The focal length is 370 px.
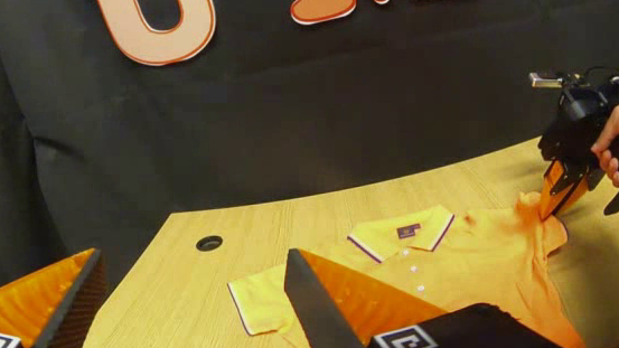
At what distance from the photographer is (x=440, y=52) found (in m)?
0.662

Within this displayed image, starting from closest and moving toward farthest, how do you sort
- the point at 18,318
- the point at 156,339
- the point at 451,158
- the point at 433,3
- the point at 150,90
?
the point at 18,318 < the point at 156,339 < the point at 433,3 < the point at 150,90 < the point at 451,158

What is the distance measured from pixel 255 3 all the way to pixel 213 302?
61.5 centimetres

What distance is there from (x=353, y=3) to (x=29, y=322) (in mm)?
694

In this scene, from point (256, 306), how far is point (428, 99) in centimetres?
54.6

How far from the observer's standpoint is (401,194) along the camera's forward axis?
2.440ft

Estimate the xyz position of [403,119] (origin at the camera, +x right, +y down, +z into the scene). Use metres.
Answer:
(0.204, -0.120, 0.739)

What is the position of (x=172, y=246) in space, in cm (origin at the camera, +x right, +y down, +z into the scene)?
(-28.0, 18.8, 72.3)

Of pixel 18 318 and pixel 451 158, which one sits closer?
pixel 18 318

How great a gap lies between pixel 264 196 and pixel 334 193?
16.4 cm

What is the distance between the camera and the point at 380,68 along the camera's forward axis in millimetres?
681

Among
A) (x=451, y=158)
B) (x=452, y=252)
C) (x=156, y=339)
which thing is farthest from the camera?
(x=451, y=158)

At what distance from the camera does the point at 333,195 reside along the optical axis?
813mm

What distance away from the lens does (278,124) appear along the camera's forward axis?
74.3 centimetres

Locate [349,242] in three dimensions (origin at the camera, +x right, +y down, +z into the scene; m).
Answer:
(0.078, 0.139, 0.638)

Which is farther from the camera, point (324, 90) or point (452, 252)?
point (324, 90)

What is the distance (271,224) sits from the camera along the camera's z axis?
748 mm

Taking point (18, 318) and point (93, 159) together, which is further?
point (93, 159)

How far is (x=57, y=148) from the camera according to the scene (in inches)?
29.22

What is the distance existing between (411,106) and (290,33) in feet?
0.998

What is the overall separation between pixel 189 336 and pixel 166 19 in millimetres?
674

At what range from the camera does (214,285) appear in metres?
0.586

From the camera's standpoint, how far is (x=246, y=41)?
2.118 feet
